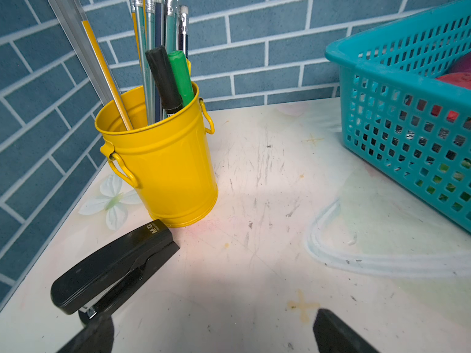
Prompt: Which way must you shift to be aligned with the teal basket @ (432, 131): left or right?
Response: right

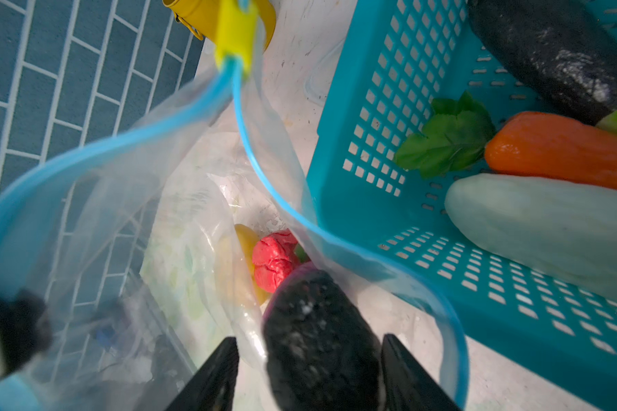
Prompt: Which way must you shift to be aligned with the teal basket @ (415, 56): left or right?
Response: right

